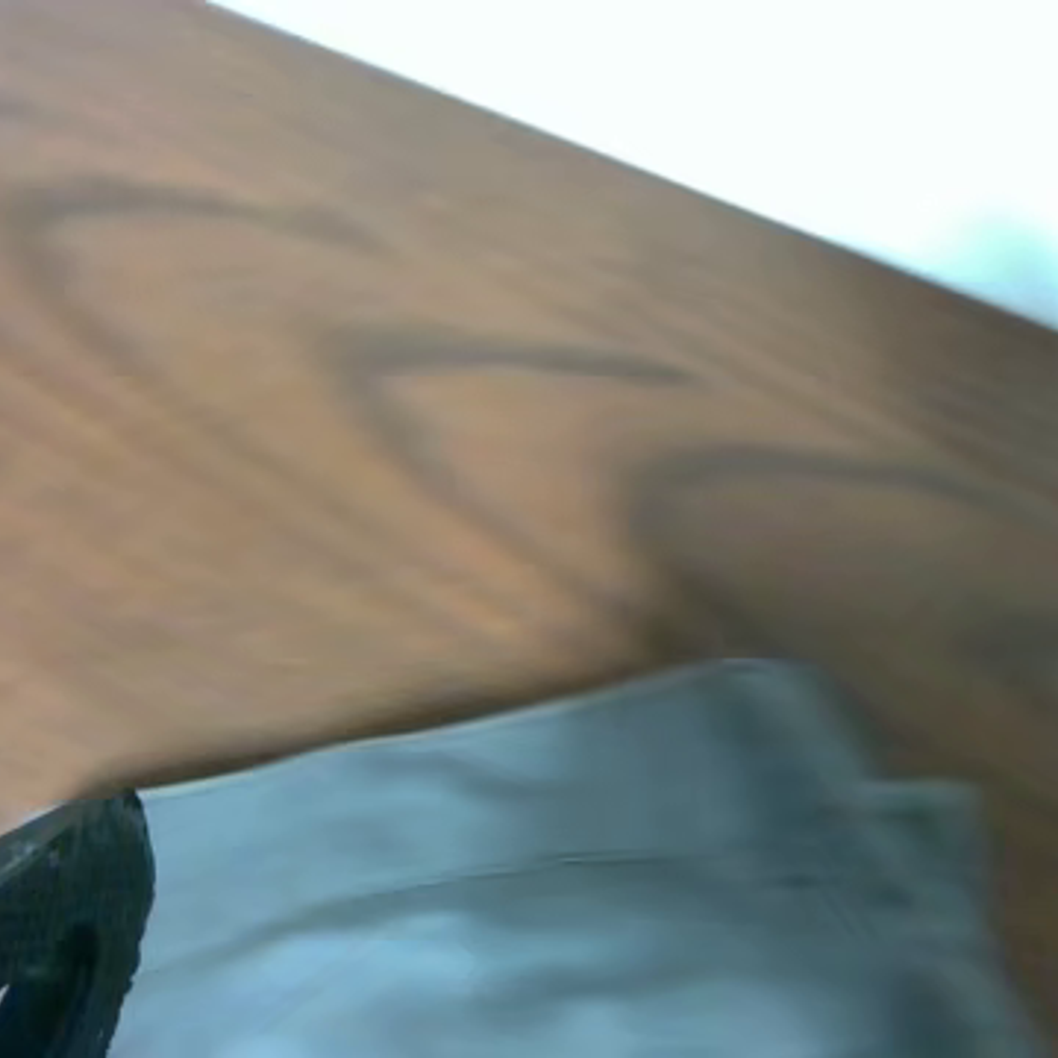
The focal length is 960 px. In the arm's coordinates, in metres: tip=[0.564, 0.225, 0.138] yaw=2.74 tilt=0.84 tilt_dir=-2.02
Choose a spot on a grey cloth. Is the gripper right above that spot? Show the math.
Grey cloth: pixel (618, 871)
Spot straight below the gripper: (591, 905)
Error right in the picture ≈ 0.006 m
Error up in the picture ≈ 0.007 m
Picture right, in the arm's axes = (cos(yaw), sin(yaw)) = (cos(2.74), sin(2.74)) = (-0.920, 0.391)
Picture up, in the arm's axes = (-sin(yaw), cos(yaw)) = (-0.391, -0.920)
Move = error right × picture right + error up × picture up = 0.006 × (-0.920, 0.391) + 0.007 × (-0.391, -0.920) = (-0.008, -0.004) m
Target = tip + move = (0.564, 0.225) + (-0.008, -0.004) = (0.556, 0.221) m
Distance to move = √((-0.008)² + (-0.004)²) = 0.009 m
Lined up (within 0.02 m)? 0.009 < 0.02, so yes
